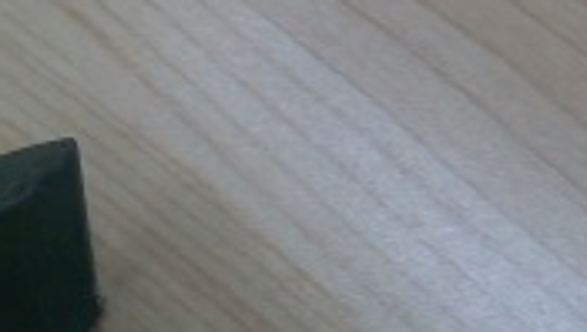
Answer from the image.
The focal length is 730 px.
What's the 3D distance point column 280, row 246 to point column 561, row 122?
4.5cm.
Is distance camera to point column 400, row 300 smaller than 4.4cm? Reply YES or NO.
NO.
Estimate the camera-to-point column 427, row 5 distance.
11.4cm.
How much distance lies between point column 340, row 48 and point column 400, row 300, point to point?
4.0cm.
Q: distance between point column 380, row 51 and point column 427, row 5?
1.2cm.
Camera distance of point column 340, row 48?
11.3cm.
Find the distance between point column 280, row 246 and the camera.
10.2cm.
